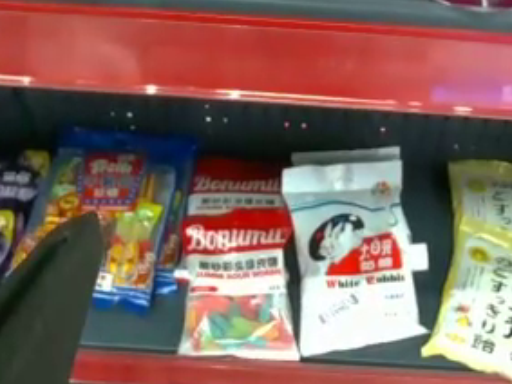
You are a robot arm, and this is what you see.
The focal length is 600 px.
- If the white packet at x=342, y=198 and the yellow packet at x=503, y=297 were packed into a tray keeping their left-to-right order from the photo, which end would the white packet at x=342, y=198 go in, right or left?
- Left.
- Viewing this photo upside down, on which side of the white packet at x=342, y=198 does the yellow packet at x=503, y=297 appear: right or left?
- Left.
